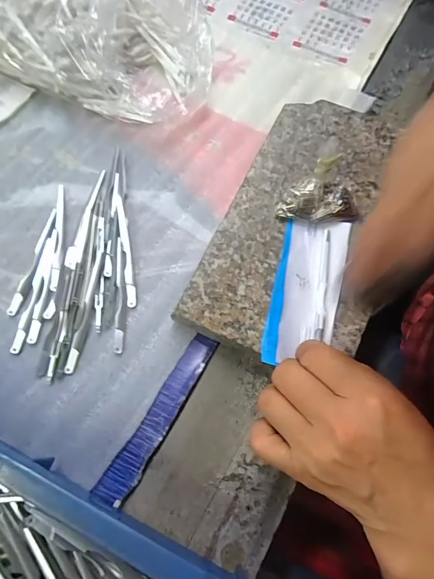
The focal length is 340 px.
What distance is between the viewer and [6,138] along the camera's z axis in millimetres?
346

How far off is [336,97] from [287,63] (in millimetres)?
69

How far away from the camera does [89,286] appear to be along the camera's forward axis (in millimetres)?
279

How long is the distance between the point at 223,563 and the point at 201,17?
0.47 m

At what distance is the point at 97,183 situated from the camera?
1.077 ft

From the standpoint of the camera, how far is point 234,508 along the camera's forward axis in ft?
0.73

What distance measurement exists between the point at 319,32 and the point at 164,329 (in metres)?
0.38

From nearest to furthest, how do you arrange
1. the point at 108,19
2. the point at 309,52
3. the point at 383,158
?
the point at 383,158
the point at 108,19
the point at 309,52

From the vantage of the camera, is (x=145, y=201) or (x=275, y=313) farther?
(x=145, y=201)

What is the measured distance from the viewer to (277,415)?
18.7cm

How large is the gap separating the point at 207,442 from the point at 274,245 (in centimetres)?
16.1

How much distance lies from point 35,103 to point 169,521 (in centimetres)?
40.6

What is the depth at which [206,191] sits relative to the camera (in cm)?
32.9

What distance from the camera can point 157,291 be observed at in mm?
286

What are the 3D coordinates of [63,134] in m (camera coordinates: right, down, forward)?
(-0.152, -0.148, 0.351)

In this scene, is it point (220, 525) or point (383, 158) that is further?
point (383, 158)

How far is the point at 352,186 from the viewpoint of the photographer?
29.8 cm

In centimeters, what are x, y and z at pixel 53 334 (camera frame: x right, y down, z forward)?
(-13.1, 3.9, 26.4)

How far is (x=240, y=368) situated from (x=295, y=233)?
11.6cm

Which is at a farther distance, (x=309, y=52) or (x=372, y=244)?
(x=309, y=52)

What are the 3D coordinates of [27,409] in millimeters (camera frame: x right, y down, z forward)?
(-144, 93, 241)

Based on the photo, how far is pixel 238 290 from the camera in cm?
25.8

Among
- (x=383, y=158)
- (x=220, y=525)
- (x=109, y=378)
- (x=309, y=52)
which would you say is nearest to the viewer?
(x=220, y=525)
